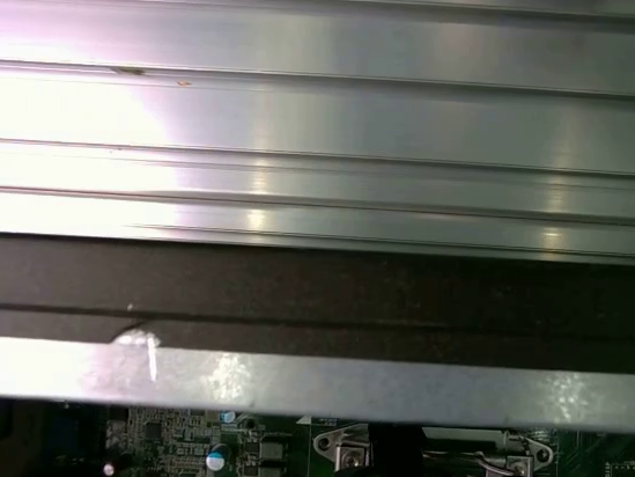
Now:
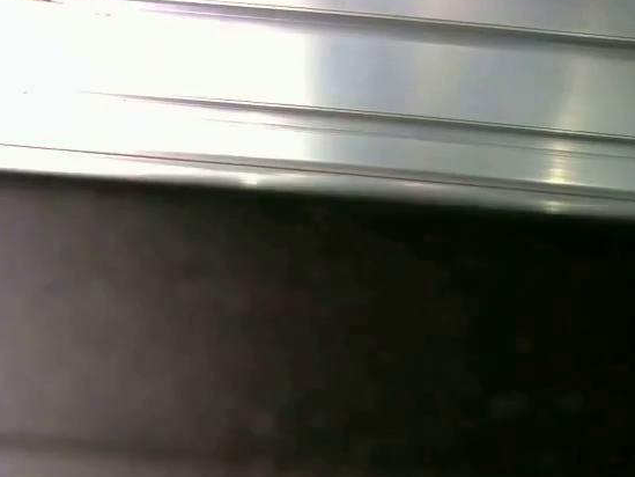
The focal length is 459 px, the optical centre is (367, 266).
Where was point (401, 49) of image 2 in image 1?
[425, 105]
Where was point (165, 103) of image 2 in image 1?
[231, 153]
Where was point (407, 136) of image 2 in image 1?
[431, 175]
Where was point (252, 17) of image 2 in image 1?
[304, 83]
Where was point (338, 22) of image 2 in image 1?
[373, 86]
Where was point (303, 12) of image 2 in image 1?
[345, 78]
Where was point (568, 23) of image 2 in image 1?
[560, 82]
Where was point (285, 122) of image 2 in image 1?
[330, 166]
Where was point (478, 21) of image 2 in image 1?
[487, 82]
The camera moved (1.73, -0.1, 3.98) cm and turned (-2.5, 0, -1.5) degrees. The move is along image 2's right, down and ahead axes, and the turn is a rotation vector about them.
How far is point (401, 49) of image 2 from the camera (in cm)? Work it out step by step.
In image 1: (425, 105)
Lens distortion: small
Corrected for the turn = (425, 105) rotated by (2.5, 0, 1.5) degrees = (430, 84)
Disparity in y = 84 - 49 = 35 px
Pixels from centre = 84 - 266 = -182 px
Depth = (focal length * move down - pixels from centre * move ahead) / disparity = (459 * (-0.1) - (-182) * 3.98) / 35 = (-45.9 - (-724.36)) / 35 = 678.46 / 35 = 19.4 cm
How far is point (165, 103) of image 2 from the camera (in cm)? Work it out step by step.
In image 1: (231, 153)
Lens distortion: small
Corrected for the turn = (231, 153) rotated by (2.5, 0, 1.5) degrees = (233, 128)
Disparity in x = 233 - 165 = 68 px
Pixels from centre = 233 - 367 = -134 px
Depth = (focal length * move right - pixels from centre * move ahead) / disparity = (459 * 1.73 - (-134) * 3.98) / 68 = (794.07 - (-533.32)) / 68 = 1327.39 / 68 = 19.5 cm
